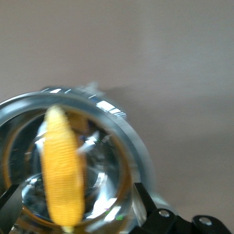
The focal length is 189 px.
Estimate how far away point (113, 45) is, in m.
0.331
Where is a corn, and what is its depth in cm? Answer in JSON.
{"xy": [61, 170], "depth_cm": 19.6}
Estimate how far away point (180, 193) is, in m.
0.338
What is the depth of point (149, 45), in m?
0.326
